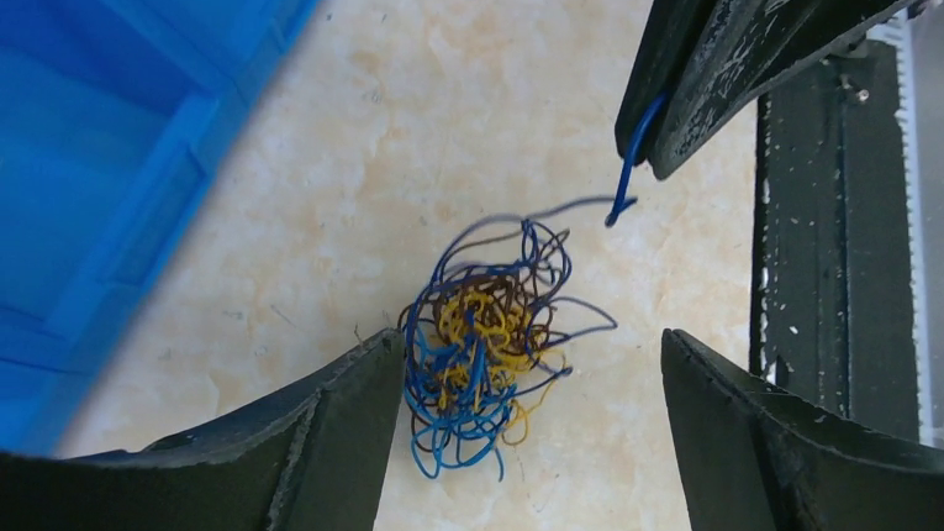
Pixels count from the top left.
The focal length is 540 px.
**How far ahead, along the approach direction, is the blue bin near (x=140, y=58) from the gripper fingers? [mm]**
154

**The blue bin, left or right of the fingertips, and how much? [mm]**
183 to the left

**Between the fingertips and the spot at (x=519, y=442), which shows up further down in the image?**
the spot at (x=519, y=442)

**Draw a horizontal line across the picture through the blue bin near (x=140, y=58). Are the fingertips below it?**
yes

